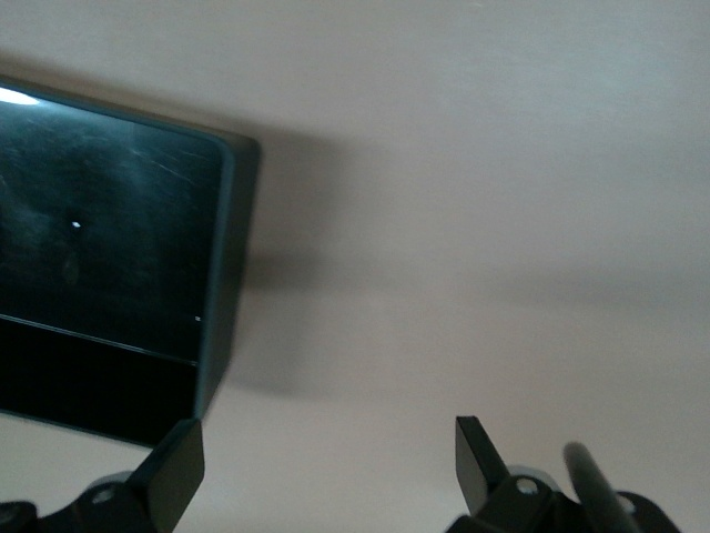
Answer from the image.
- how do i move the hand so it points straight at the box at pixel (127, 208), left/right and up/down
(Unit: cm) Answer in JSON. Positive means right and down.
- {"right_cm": -17.4, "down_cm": -8.7}
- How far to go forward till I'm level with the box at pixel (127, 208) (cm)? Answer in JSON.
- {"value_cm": 19.4}
